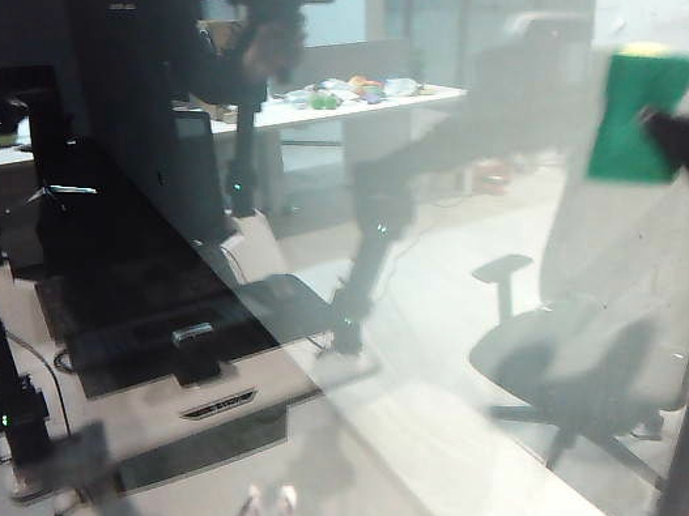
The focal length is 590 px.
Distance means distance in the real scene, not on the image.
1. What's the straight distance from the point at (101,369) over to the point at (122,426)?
184mm
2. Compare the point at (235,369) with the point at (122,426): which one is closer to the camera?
The point at (122,426)
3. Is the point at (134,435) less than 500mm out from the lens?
No
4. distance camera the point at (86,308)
1345mm
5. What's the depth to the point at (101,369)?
1181mm
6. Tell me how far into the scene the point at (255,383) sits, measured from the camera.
1156mm
